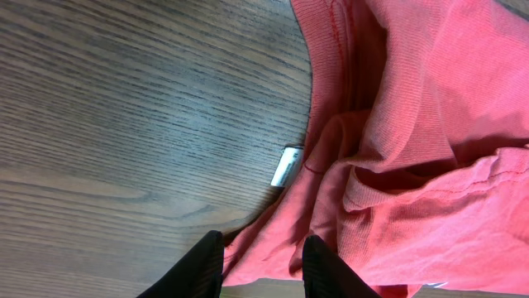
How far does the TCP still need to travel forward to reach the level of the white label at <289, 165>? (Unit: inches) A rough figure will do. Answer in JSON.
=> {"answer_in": 3}
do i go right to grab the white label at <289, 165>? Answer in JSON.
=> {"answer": true}
